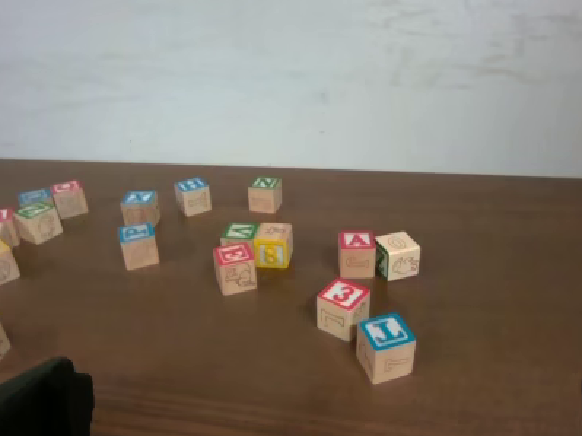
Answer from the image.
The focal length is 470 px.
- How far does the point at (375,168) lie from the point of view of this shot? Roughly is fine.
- 63 centimeters
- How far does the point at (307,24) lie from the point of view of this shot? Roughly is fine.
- 55 centimeters
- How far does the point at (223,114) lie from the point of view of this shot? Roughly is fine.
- 62 centimeters
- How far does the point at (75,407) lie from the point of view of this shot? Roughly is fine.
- 9 centimeters
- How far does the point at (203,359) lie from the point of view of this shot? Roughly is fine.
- 34 centimeters
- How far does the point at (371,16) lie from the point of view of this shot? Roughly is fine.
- 53 centimeters
